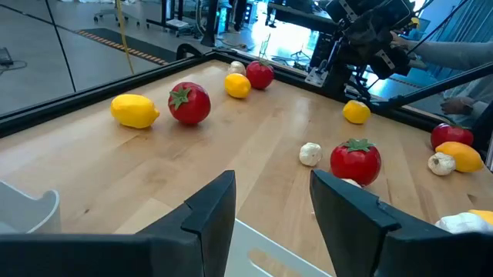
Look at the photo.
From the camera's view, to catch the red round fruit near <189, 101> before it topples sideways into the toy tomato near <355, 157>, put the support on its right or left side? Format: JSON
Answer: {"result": "right"}
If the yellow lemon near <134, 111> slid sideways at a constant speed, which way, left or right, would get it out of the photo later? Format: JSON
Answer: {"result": "right"}
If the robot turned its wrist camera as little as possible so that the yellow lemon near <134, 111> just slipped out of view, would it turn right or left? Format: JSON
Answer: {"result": "right"}
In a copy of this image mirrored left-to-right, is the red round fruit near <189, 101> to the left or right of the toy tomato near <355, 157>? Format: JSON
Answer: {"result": "right"}
